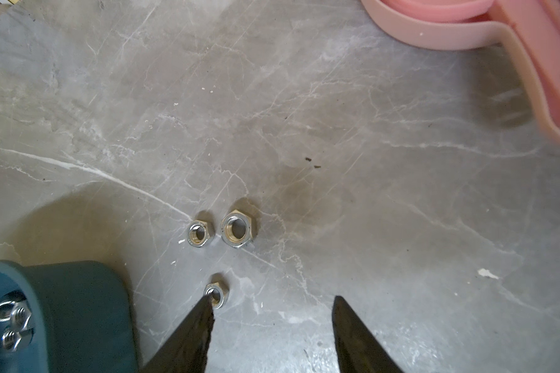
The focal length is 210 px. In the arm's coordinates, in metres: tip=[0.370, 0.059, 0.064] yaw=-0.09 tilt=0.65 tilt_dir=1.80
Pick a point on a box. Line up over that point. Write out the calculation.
Box: at (76, 307)
Where the gripper would land: (287, 274)
Error right in the image ≈ -0.135 m
Error up in the image ≈ -0.017 m
Image right, in the arm's axes = (cos(yaw), sin(yaw)) = (cos(-0.09), sin(-0.09)) = (0.996, -0.090)
Image up, in the arm's axes = (-sin(yaw), cos(yaw)) = (0.090, 0.996)
Move = error right * image right + error up * image up = -0.135 * (0.996, -0.090) + (-0.017) * (0.090, 0.996) = (-0.136, -0.005) m
Target = tip + move = (0.370, 0.059) + (-0.136, -0.005) = (0.234, 0.054) m
Distance to move = sqrt((-0.136)^2 + (-0.005)^2) = 0.136 m
Lined up to begin with (within 0.02 m)? 0.136 >= 0.02, so no
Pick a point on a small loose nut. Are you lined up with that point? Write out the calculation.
Small loose nut: at (219, 292)
Where the gripper would land: (287, 274)
Error right in the image ≈ -0.052 m
Error up in the image ≈ -0.015 m
Image right, in the arm's axes = (cos(yaw), sin(yaw)) = (cos(-0.09), sin(-0.09)) = (0.996, -0.090)
Image up, in the arm's axes = (-sin(yaw), cos(yaw)) = (0.090, 0.996)
Move = error right * image right + error up * image up = -0.052 * (0.996, -0.090) + (-0.015) * (0.090, 0.996) = (-0.053, -0.010) m
Target = tip + move = (0.370, 0.059) + (-0.053, -0.010) = (0.317, 0.049) m
Distance to move = sqrt((-0.053)^2 + (-0.010)^2) = 0.054 m
Lined up (within 0.02 m)? 0.054 >= 0.02, so no
